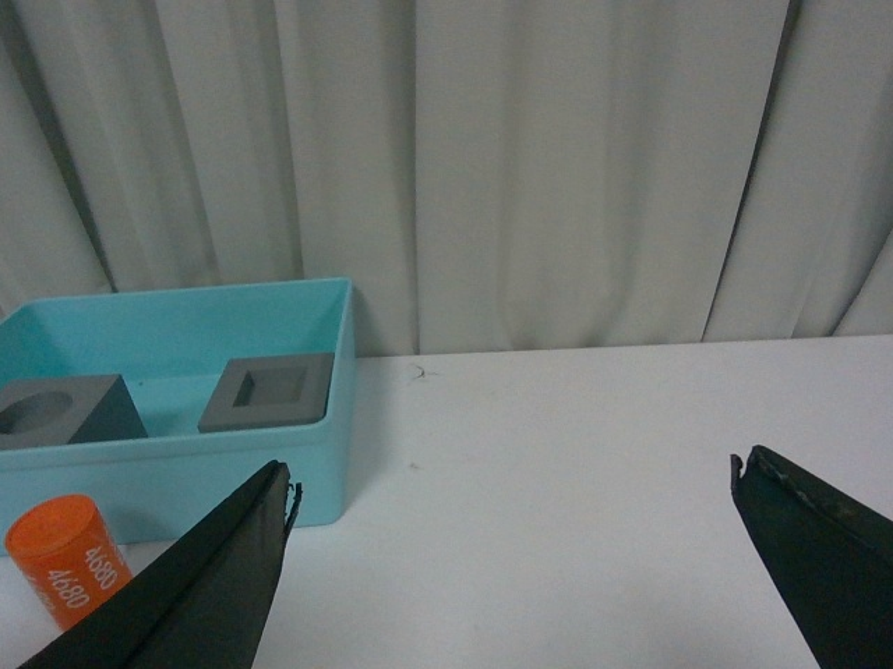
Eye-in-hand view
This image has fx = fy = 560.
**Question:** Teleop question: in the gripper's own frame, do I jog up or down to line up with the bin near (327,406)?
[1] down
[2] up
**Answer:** 1

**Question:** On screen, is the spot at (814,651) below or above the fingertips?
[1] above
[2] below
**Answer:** 2

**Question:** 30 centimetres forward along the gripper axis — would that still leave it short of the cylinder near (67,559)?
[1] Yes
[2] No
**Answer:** 2

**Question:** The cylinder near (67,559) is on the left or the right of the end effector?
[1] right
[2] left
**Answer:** 2

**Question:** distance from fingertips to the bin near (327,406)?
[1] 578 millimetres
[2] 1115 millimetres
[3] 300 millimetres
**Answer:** 3

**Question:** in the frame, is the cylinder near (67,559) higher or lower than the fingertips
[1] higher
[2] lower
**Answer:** 2

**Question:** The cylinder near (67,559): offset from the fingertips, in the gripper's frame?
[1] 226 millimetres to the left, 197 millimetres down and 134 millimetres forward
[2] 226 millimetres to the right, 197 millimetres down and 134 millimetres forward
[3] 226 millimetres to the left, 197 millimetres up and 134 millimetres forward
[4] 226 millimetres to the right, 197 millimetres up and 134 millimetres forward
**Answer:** 1

